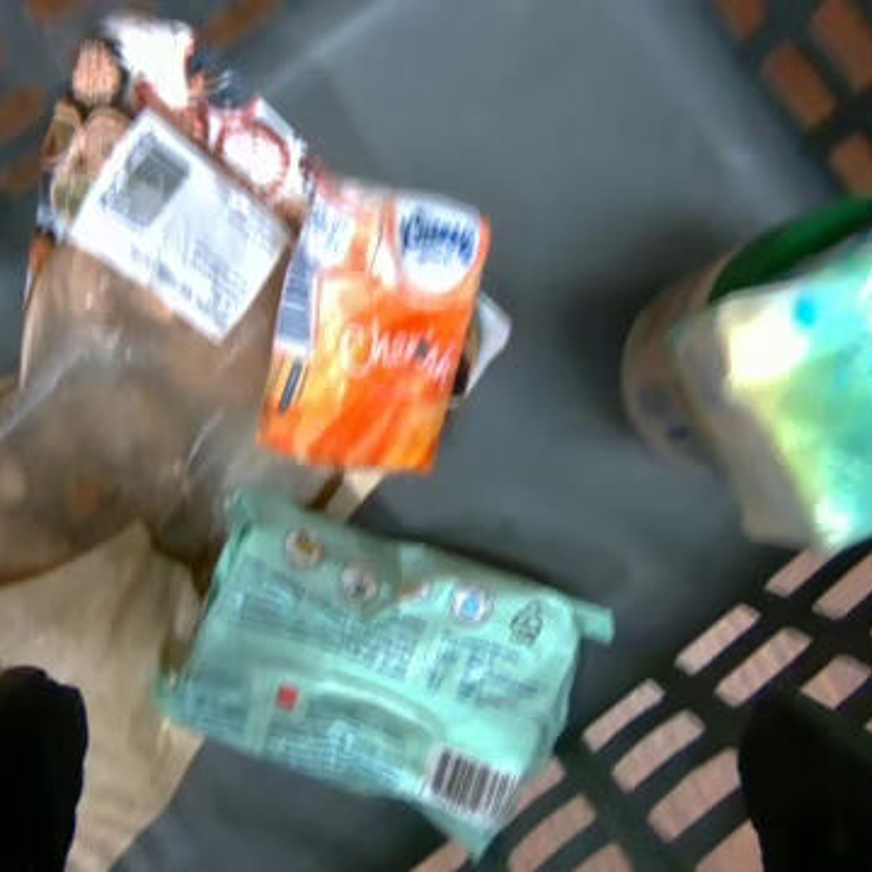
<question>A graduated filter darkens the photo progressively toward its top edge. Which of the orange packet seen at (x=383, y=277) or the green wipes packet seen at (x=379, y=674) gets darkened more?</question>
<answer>the orange packet</answer>
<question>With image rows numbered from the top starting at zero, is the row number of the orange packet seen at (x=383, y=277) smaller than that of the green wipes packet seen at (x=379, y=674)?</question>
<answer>yes</answer>
